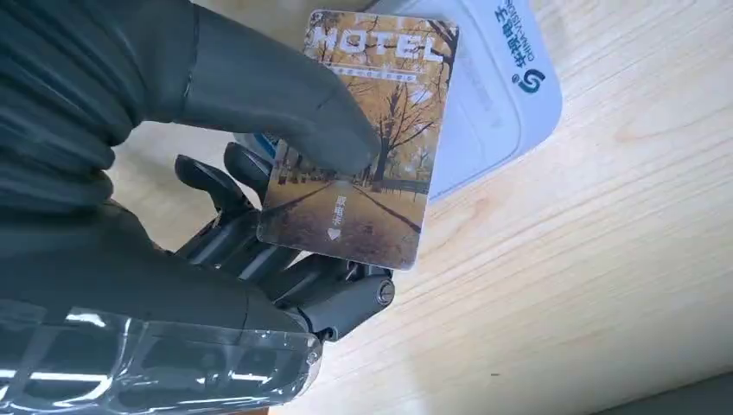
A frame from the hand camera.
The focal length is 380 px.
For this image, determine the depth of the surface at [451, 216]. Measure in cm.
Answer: 22.8 centimeters
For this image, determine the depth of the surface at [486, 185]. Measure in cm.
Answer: 21.5 centimeters
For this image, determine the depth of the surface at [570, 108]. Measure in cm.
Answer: 18.7 centimeters
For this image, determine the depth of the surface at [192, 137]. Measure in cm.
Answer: 18.8 centimeters
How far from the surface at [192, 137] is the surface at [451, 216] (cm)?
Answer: 15.1 centimeters
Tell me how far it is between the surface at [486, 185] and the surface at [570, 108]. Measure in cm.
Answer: 5.8 centimeters
